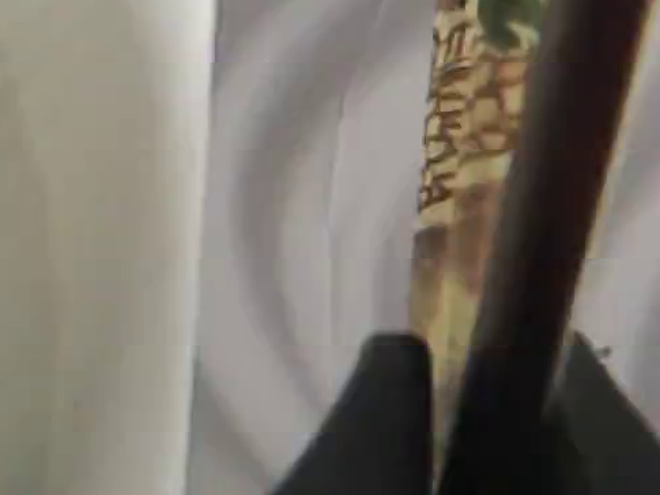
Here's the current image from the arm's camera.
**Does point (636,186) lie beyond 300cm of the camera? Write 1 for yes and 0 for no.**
0

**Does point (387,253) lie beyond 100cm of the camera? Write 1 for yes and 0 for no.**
1

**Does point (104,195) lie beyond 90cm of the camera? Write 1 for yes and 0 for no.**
0

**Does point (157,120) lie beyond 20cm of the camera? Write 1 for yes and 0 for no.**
1

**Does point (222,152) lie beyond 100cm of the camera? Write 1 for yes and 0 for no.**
1

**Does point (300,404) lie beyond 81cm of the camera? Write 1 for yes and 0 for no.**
1

